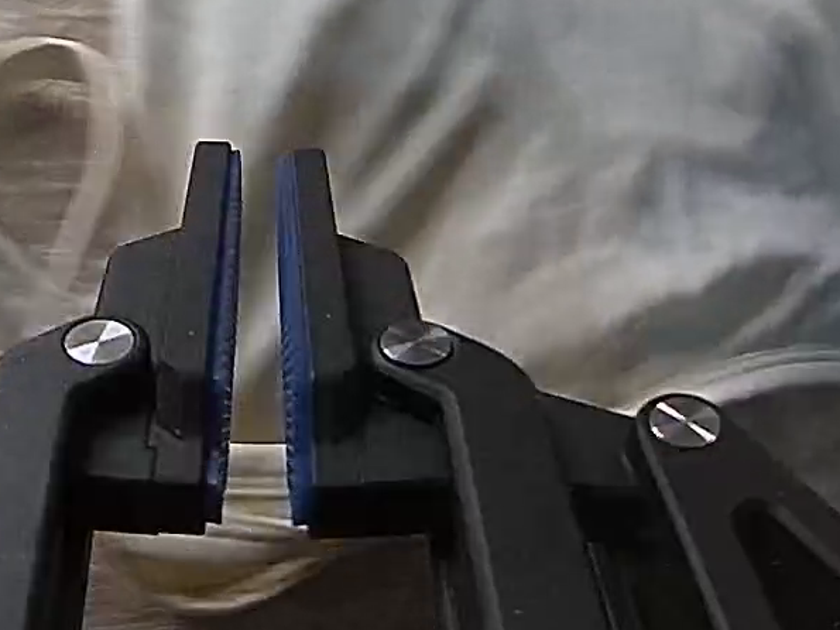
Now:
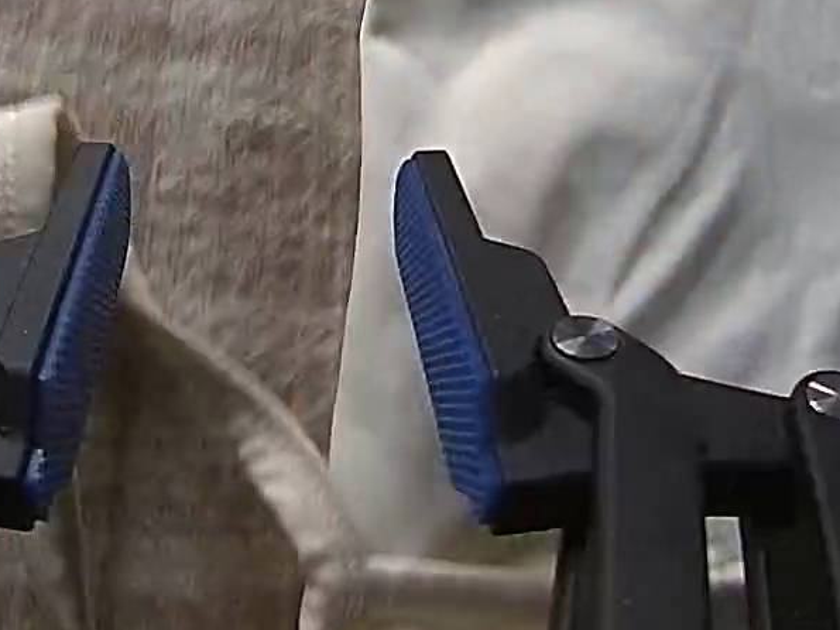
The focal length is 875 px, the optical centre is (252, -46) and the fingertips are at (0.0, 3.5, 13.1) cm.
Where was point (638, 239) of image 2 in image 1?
[374, 152]
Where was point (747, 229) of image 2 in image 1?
[506, 129]
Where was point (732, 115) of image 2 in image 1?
[478, 22]
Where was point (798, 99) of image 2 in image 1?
out of view
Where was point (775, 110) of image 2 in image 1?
[536, 9]
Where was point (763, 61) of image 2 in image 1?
out of view
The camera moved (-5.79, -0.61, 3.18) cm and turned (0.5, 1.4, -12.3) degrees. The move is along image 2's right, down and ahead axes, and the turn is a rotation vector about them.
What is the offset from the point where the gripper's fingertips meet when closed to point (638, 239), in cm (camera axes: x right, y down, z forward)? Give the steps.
Same point in image 1: (374, 152)
Lens distortion: too large to triangulate
Depth by eye ≈ 15.1 cm
Right of the camera ≈ 7.5 cm
Down from the camera ≈ 5.5 cm
From the fingertips = (right, down, depth) − fingertips = (7.5, 5.5, 15.1) − (0.0, 3.5, 13.1) = (7.5, 2.0, 2.0) cm
Would the fingertips close on that exact spot? no
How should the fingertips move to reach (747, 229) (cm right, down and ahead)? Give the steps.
Same point in image 1: (506, 129)
Lens distortion: too large to triangulate
Depth by eye ≈ 15.7 cm
Right of the camera ≈ 10.5 cm
Down from the camera ≈ 5.8 cm
From the fingertips = (right, down, depth) − fingertips = (10.5, 5.8, 15.7) − (0.0, 3.5, 13.1) = (10.5, 2.3, 2.6) cm
Would the fingertips close on that exact spot? no
